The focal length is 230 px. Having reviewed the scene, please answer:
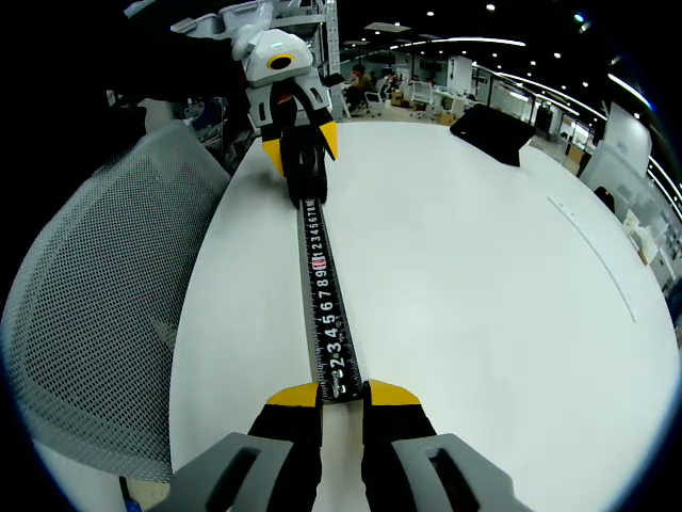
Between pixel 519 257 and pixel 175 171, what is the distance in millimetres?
455

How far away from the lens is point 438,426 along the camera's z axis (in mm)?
106

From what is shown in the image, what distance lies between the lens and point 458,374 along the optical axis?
0.415 feet

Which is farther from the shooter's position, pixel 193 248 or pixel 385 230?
pixel 193 248

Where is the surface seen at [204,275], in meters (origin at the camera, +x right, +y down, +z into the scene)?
(-0.139, 0.005, 0.193)

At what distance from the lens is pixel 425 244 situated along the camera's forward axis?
0.205 meters

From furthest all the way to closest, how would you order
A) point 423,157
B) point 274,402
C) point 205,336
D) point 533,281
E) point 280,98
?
point 423,157
point 280,98
point 533,281
point 205,336
point 274,402

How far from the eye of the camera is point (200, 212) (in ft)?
0.908

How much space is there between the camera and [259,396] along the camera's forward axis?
0.123 m

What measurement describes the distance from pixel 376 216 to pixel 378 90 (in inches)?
151.02

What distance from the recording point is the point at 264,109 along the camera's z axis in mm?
216

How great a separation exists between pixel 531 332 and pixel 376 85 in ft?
13.015

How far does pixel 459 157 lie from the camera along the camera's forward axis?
369 mm

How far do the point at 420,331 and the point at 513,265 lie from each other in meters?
0.135

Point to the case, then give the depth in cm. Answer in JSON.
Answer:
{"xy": [304, 165], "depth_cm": 22.9}

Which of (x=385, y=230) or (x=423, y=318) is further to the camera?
(x=385, y=230)

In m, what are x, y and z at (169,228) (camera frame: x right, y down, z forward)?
(-0.214, -0.051, 0.214)

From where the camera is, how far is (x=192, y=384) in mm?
124

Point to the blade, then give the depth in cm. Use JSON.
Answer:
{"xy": [323, 308], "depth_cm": 15.1}
